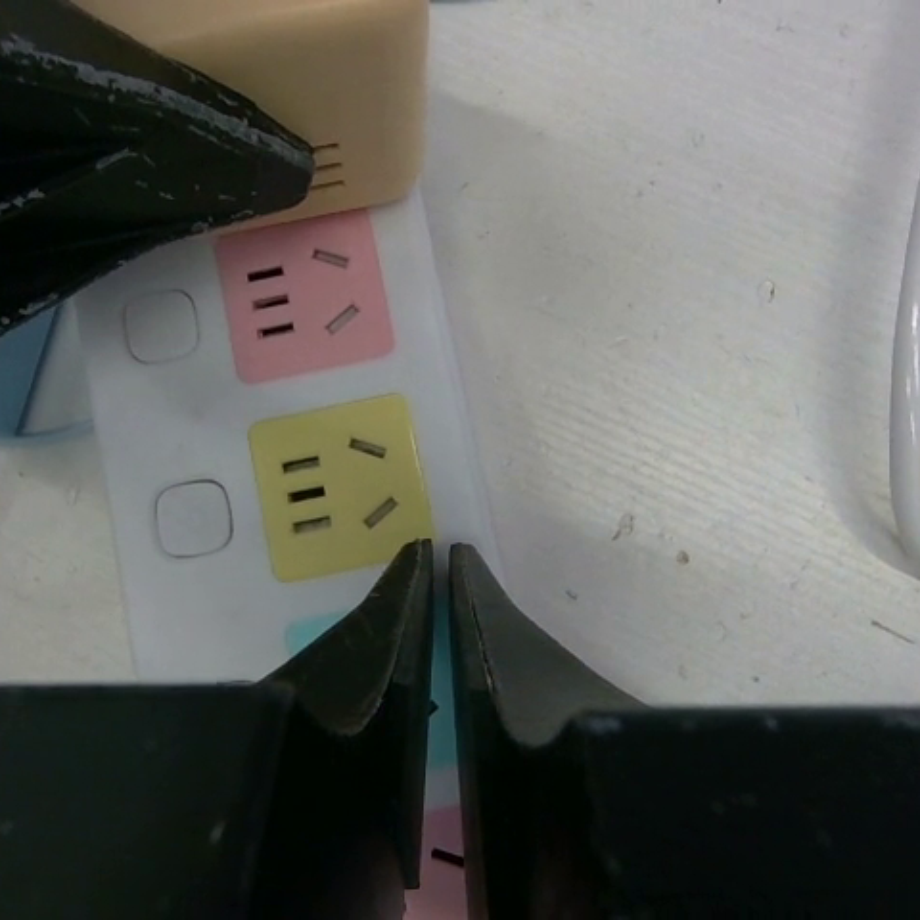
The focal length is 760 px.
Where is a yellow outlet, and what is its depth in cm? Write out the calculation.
Location: (338, 483)
Opposite edges: (260, 505), (420, 472)
Span in the image = √((420 - 260)² + (505 - 472)²) = 163 px
Real span ≈ 3.3 cm
Depth = focal length × real span / span in the image = 760 × 3.3 / 163 = 15.4 cm
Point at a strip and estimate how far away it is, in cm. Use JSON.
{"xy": [181, 441], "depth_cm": 15.7}
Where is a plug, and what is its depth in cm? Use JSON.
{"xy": [338, 77], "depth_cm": 11.4}
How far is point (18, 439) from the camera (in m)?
0.202
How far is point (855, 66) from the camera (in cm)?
17.6
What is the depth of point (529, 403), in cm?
18.3
